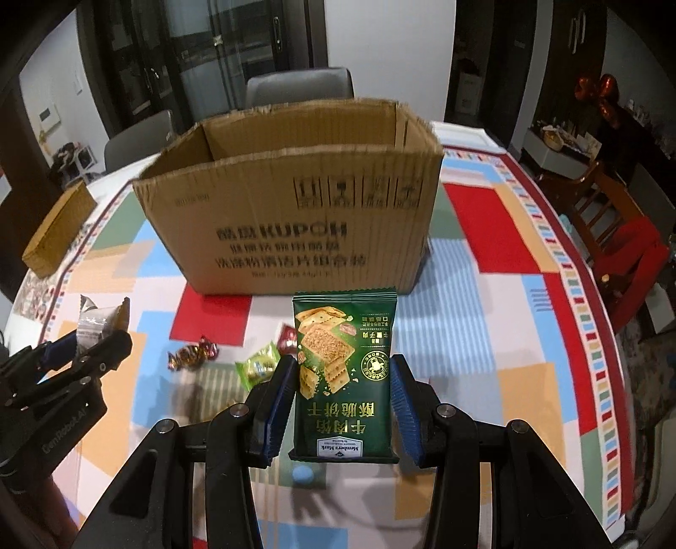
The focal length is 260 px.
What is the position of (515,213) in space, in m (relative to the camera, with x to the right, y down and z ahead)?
(0.272, -0.121, 0.330)

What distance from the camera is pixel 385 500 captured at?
0.157m

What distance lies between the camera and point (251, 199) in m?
0.161

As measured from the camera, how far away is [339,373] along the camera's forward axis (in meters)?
0.112

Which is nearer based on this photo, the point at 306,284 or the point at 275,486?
the point at 275,486

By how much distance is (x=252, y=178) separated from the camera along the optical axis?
0.483 ft

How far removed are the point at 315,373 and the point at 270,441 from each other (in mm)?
48

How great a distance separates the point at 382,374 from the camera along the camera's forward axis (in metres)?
0.112

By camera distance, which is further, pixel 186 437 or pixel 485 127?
pixel 485 127

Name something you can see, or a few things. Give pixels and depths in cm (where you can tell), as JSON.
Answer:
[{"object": "dark green cracker packet", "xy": [344, 372], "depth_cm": 11.3}, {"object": "silver packet", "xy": [99, 321]}, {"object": "red wooden chair", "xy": [625, 237]}]

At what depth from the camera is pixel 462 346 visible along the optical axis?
226mm

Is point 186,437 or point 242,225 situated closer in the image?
point 186,437

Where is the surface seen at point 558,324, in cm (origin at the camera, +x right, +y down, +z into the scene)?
(25.6, 3.9, 22.8)

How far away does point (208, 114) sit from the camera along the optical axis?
1.176 metres

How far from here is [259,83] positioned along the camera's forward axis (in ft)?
2.110

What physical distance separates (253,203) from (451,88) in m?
3.488

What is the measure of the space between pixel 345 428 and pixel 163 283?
0.304 metres
